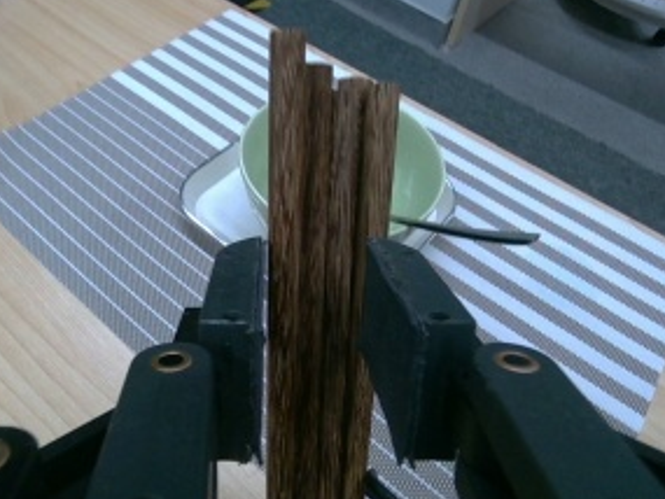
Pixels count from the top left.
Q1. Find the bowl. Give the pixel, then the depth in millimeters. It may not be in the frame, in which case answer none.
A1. <414, 171>, 325mm

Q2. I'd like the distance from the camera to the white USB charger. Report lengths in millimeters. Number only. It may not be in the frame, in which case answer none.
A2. none

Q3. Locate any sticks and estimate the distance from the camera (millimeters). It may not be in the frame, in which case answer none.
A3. <327, 257>, 98mm

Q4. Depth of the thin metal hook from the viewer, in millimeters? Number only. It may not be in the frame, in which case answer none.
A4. none

